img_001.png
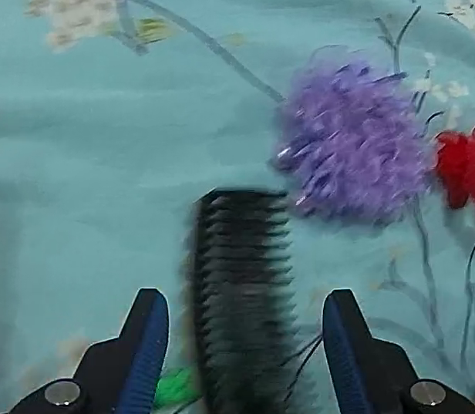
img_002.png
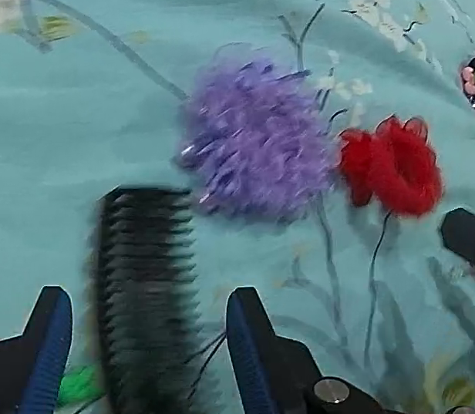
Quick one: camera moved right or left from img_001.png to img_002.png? right
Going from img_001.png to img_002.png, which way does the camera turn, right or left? right
